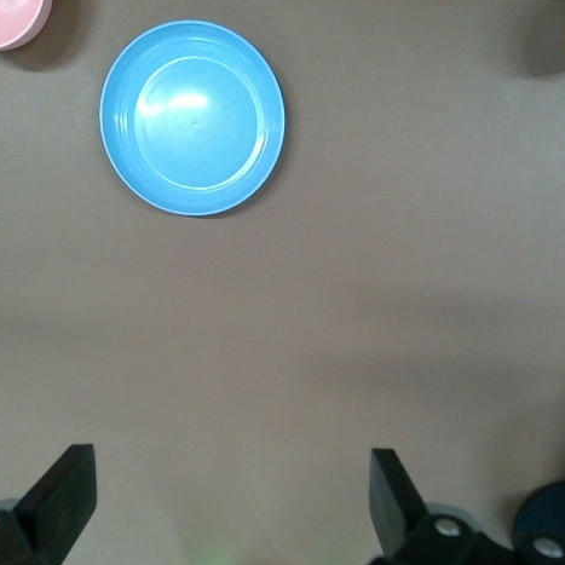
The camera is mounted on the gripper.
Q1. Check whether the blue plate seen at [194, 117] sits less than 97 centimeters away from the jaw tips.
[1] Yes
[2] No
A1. 1

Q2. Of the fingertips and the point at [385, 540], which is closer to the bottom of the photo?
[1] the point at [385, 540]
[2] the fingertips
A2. 1

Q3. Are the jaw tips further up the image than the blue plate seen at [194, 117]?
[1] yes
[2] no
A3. 2

